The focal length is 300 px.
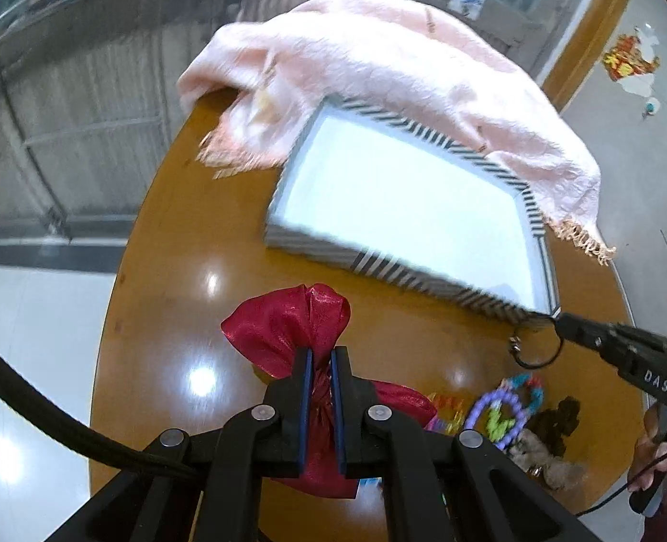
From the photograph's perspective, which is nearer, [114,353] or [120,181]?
[114,353]

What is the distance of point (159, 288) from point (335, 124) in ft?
0.946

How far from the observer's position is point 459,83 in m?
0.339

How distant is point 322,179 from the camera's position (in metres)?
0.299

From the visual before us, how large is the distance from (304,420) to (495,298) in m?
0.229

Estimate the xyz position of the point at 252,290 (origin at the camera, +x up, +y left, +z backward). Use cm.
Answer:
(-1.6, 6.5, -23.1)

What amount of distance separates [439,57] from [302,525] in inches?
24.37

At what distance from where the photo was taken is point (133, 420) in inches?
6.18

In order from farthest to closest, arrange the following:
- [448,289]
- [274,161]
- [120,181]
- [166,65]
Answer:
[120,181], [166,65], [274,161], [448,289]

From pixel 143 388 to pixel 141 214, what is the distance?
0.535 feet

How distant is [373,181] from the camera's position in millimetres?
317

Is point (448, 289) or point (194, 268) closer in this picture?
point (194, 268)

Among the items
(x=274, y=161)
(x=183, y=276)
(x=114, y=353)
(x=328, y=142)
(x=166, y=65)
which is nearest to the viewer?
(x=114, y=353)

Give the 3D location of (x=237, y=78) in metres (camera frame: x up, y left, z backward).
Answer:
(0.223, 0.108, -0.273)

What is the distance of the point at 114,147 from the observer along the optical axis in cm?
65.3

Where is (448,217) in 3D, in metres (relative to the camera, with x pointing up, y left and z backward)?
(0.063, -0.135, -0.323)

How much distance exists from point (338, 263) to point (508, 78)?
0.501 m

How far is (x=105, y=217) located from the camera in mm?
906

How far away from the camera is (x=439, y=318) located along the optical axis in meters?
0.261

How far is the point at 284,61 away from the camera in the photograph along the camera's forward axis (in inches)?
11.60

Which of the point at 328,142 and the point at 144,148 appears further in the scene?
the point at 144,148

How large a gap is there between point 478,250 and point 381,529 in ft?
0.985

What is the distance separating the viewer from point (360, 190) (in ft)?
1.002
